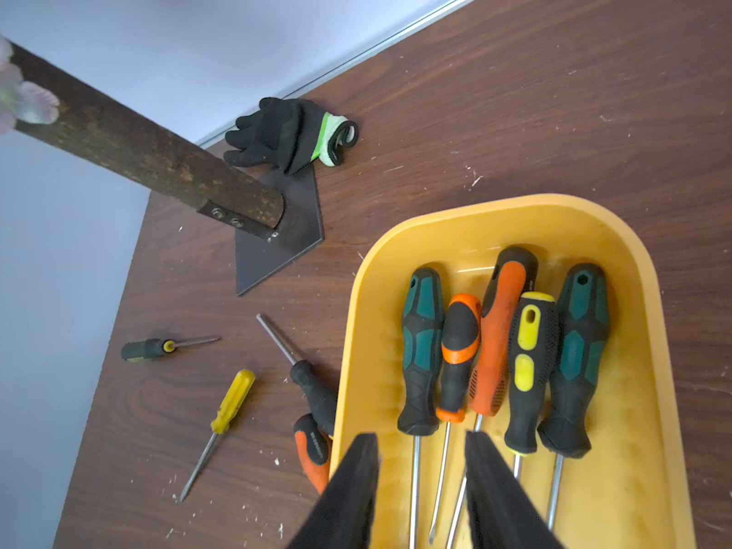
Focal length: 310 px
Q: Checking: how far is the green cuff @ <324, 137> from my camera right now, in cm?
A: 36.4
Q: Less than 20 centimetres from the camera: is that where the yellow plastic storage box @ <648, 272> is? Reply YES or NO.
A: YES
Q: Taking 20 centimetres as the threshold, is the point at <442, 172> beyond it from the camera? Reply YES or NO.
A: YES
